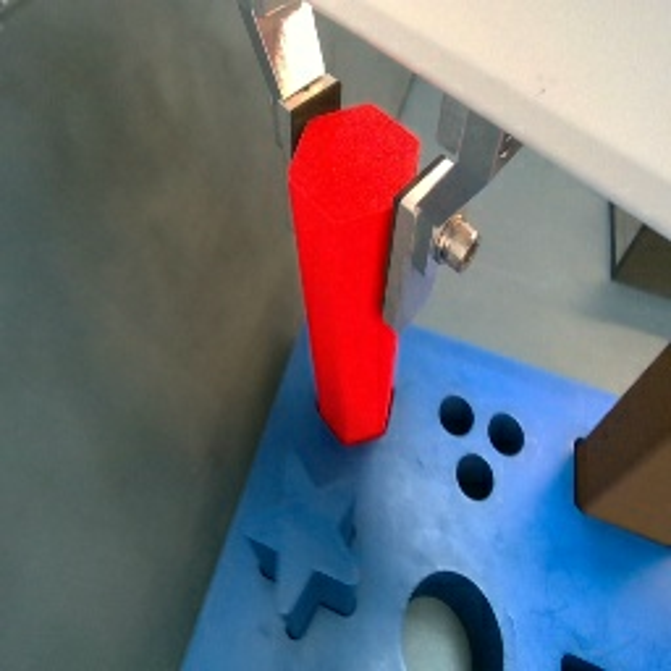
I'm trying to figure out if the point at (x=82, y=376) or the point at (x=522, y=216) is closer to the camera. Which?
The point at (x=82, y=376), by the look of it.
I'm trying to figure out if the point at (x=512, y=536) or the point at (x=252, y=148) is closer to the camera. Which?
The point at (x=512, y=536), by the look of it.
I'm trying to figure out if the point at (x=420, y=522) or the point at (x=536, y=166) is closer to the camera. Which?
The point at (x=420, y=522), by the look of it.
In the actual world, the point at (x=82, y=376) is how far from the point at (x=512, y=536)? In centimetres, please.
The distance is about 21.0 centimeters.
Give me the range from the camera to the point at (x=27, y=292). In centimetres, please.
Close to 18.1 centimeters.
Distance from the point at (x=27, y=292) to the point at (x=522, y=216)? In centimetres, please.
Around 35.8 centimeters, point to point.
